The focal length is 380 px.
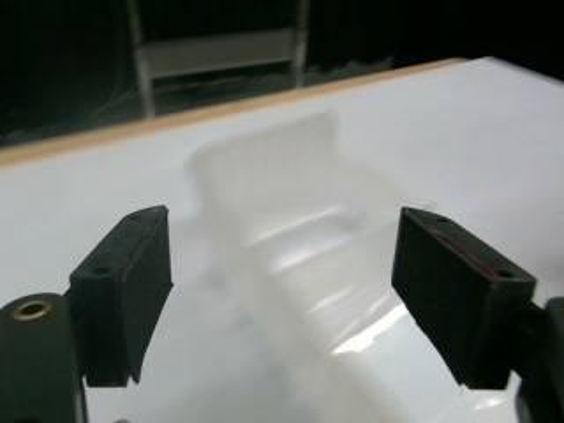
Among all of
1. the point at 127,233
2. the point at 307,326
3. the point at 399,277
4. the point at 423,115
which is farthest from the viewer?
the point at 423,115

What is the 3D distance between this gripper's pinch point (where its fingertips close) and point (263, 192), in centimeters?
17.5

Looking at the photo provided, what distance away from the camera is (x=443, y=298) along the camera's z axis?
0.084m

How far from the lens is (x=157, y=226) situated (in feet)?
0.289

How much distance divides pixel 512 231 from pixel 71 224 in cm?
37.1

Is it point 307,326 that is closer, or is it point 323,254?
point 307,326

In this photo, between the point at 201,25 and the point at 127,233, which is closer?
the point at 127,233

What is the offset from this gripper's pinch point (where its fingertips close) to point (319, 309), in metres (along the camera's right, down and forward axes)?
(0.026, 0.059, 0.148)

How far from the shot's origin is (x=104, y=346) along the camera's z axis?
0.068m

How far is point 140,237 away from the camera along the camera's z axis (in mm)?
81

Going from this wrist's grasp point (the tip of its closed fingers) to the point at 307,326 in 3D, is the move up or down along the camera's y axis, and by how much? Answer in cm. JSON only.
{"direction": "down", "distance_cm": 4.0}

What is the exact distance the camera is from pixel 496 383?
7.7 cm

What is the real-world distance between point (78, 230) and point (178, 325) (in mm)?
131

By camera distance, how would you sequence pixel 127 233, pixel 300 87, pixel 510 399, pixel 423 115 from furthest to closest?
pixel 300 87, pixel 423 115, pixel 510 399, pixel 127 233

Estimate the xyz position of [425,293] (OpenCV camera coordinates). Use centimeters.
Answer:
(3.3, 1.9, 9.1)

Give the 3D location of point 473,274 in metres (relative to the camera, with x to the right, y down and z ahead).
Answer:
(0.036, 0.012, 0.076)

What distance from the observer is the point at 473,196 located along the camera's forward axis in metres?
0.372

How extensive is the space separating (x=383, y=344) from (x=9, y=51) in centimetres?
180.3

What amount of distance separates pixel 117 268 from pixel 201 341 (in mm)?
186

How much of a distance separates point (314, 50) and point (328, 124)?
187.5cm

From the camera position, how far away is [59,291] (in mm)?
257

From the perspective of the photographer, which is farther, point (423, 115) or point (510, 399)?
point (423, 115)

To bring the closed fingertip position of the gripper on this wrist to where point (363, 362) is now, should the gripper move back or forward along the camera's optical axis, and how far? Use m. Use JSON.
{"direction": "forward", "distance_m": 0.123}

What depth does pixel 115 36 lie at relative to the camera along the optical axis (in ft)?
4.855

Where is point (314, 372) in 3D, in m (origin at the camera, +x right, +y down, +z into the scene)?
(0.015, 0.075, 0.180)

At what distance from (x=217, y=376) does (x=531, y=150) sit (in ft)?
1.365

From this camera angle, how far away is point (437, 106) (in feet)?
1.699
